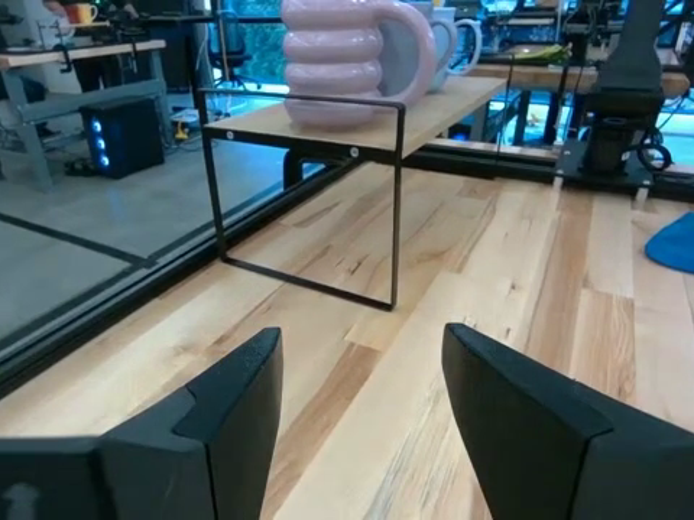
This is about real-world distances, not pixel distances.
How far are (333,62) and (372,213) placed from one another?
0.263 metres

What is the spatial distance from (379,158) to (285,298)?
0.533 feet

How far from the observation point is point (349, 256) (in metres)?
0.523

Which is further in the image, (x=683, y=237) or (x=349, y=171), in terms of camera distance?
(x=349, y=171)

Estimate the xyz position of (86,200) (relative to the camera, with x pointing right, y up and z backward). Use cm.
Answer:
(-170.1, 39.1, -293.9)

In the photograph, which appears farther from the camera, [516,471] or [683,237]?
[683,237]

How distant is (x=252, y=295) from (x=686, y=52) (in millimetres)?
2105

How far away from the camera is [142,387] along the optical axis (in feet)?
1.112

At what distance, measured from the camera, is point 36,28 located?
9.441ft

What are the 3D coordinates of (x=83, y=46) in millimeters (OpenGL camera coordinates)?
(-1751, 1414, -2989)

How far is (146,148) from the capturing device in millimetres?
3361

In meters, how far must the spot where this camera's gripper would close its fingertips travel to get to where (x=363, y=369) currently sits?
0.261

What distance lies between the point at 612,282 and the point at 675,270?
7.8cm

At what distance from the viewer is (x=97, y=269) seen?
2169 millimetres

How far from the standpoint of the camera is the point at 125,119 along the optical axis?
315.5 cm

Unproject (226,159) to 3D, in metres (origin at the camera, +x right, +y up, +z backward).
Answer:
(-0.964, 0.797, -3.676)

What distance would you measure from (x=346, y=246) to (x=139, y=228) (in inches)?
91.75

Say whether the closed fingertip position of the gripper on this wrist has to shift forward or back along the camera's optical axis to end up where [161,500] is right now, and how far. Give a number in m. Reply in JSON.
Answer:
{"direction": "back", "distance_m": 0.066}

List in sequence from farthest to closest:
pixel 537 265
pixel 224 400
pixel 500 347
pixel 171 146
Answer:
pixel 171 146, pixel 537 265, pixel 500 347, pixel 224 400

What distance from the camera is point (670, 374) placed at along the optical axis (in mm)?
362

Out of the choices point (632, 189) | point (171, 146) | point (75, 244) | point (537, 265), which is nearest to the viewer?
point (537, 265)

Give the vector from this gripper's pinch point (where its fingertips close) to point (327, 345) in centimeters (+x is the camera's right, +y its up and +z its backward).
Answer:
(-2.0, -5.1, -27.7)

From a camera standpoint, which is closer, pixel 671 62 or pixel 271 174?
pixel 671 62

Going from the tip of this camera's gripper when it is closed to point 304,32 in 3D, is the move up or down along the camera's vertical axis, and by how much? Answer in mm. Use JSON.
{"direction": "up", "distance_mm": 211}

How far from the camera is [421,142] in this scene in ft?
1.371

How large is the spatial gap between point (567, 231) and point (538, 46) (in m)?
2.058

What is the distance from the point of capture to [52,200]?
293.5cm
